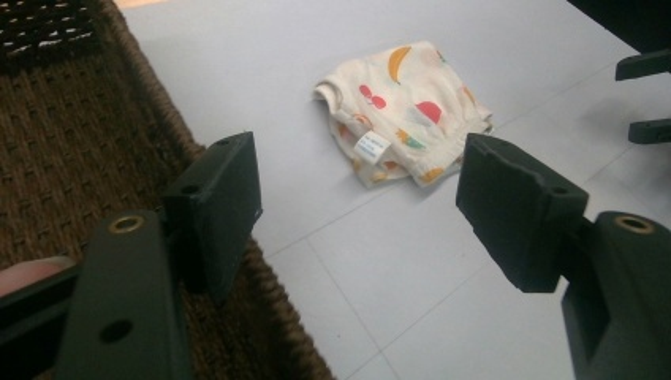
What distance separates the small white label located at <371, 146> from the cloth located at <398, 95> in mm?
100 mm
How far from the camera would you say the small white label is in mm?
261 mm
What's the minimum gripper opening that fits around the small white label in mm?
19 mm
